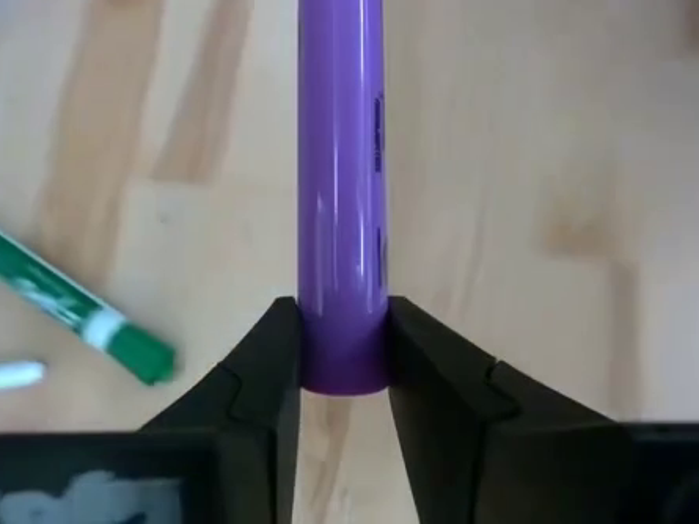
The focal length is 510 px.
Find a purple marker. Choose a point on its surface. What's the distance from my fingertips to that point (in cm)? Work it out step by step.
Where the fingertips would meet: at (351, 324), depth ≈ 10.9 cm
Purple marker: at (341, 71), depth ≈ 9.9 cm
Ahead = object depth − fingertip depth = 9.9 − 10.9 = -1.0 cm
Right of the fingertips ≈ -0.3 cm
Down from the fingertips ≈ -5.1 cm
Straight-line distance = √(ahead² + right² + down²) = √((-1.0)² + (-0.3)² + (-5.1)²) = 5.2 cm
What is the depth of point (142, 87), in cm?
24.4
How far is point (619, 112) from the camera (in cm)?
21.5
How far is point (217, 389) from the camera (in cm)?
6.7
